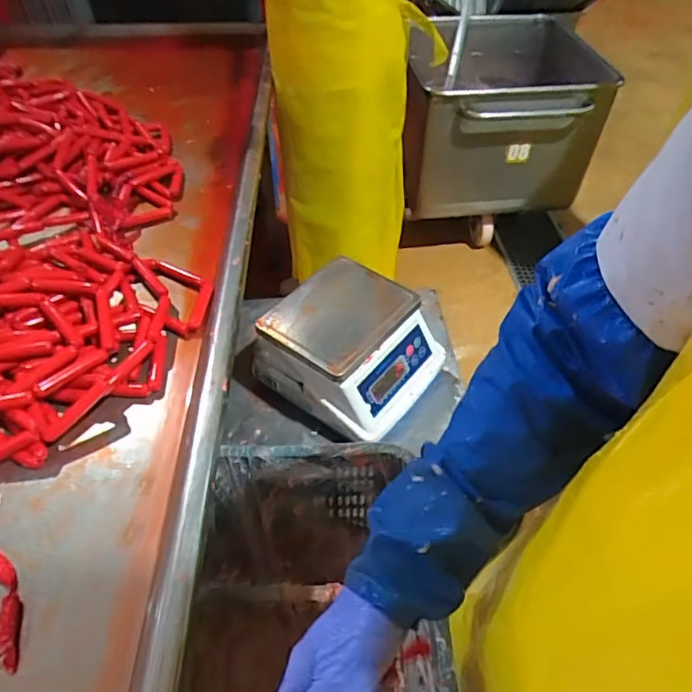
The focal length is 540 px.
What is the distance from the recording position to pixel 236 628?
78.6 cm

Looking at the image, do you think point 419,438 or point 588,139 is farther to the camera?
point 588,139

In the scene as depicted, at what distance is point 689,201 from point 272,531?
0.72m

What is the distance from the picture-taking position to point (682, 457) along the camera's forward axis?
0.23 metres

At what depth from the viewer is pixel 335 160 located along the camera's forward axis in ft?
4.70

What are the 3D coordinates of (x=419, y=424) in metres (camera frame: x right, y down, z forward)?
(0.120, 0.127, 0.880)

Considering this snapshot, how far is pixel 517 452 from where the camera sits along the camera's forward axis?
41.3cm

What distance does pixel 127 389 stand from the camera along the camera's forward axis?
0.72m

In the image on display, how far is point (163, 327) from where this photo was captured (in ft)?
2.63

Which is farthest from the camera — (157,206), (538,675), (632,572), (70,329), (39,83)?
(39,83)

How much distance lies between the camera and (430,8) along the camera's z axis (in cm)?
217.7

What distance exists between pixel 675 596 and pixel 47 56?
193.9 centimetres

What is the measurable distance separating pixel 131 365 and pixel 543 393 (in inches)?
21.71

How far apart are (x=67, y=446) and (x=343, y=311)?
1.396 feet

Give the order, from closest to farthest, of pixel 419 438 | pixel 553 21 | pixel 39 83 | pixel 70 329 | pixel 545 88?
pixel 70 329, pixel 419 438, pixel 39 83, pixel 545 88, pixel 553 21

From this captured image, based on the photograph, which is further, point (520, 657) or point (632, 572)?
point (520, 657)

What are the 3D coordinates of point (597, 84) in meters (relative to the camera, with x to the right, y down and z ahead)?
(0.813, -0.843, 1.754)

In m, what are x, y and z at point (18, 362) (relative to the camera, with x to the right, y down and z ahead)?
(-0.429, 0.022, 0.710)

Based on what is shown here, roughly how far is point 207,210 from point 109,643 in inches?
29.63

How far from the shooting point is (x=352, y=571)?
1.366ft

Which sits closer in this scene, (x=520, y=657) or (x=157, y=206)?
(x=520, y=657)

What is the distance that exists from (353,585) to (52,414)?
47.8 centimetres

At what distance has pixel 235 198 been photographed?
1056 millimetres
